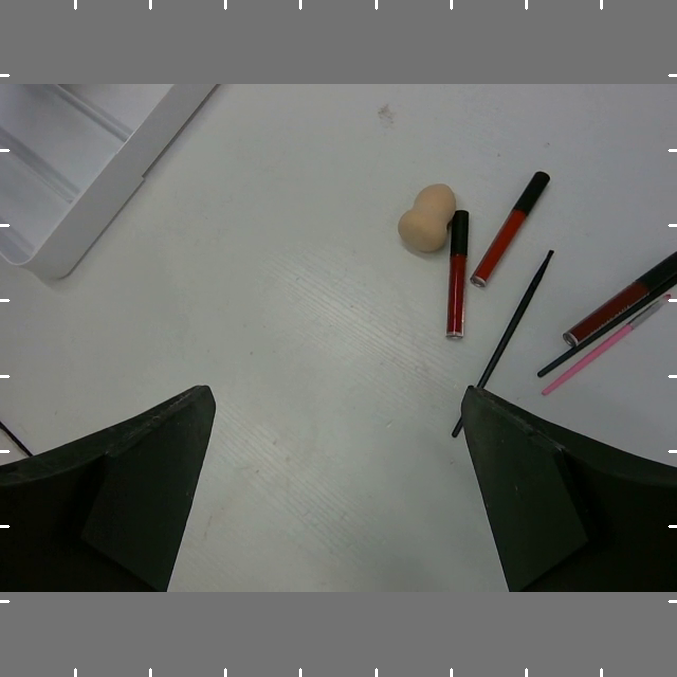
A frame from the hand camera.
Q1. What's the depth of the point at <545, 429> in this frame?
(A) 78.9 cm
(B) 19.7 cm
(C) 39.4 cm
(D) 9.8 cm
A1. (D) 9.8 cm

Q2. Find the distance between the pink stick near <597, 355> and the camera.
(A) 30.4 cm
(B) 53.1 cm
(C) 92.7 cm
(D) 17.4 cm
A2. (A) 30.4 cm

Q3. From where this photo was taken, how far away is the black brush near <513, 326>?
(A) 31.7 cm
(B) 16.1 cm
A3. (A) 31.7 cm

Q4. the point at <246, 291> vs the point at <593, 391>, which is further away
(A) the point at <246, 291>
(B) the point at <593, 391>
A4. (A) the point at <246, 291>

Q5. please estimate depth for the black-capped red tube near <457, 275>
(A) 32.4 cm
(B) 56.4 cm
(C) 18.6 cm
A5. (A) 32.4 cm

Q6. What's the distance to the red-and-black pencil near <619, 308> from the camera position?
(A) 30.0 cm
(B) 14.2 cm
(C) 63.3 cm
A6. (A) 30.0 cm

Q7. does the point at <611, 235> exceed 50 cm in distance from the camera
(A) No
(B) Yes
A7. (A) No

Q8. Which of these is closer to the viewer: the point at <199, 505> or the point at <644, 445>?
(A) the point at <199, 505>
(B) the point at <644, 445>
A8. (B) the point at <644, 445>

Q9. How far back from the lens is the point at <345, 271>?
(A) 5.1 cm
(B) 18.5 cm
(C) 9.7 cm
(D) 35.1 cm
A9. (D) 35.1 cm

